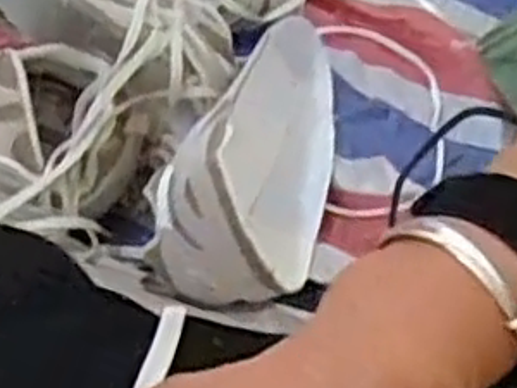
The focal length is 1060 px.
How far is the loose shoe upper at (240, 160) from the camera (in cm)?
80.7
